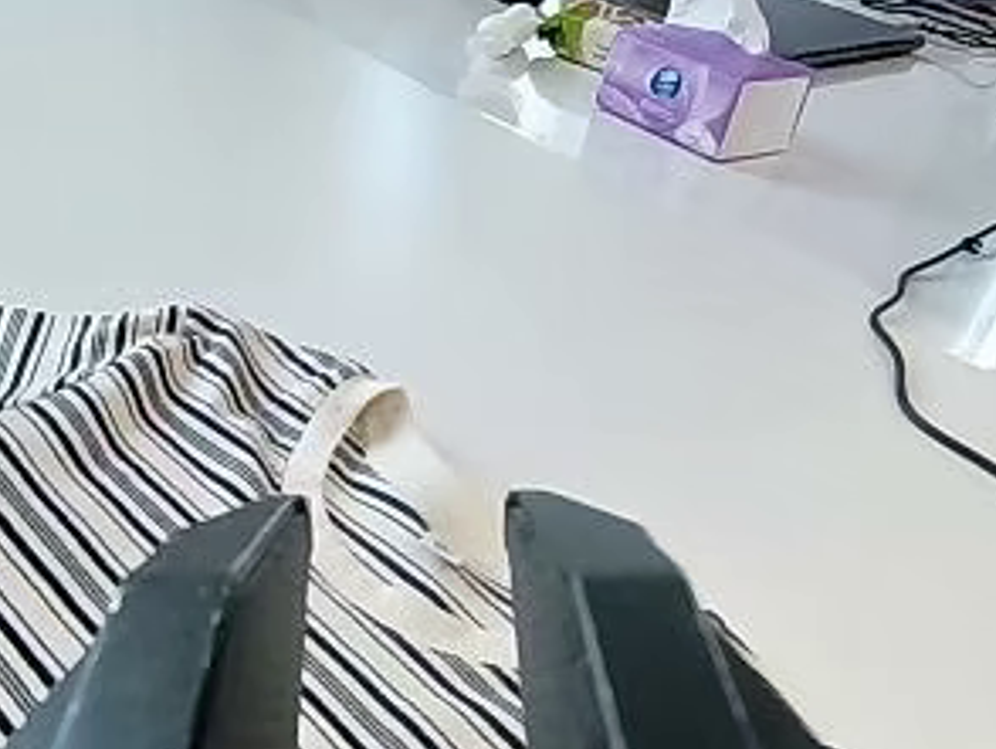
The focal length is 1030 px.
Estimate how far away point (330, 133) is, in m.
0.668
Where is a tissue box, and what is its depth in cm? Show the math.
Position in the image: (723, 99)
Edge pixels: (610, 55), (793, 127)
Apparent span = sqrt((793 - 610)^2 + (127 - 55)^2) = 197 px
Actual span ≈ 14.8 cm
Distance from the camera = focal length * actual span / apparent span = 1030 * 14.8 / 197 = 77.4 cm
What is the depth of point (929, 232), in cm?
71.2
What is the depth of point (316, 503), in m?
0.370
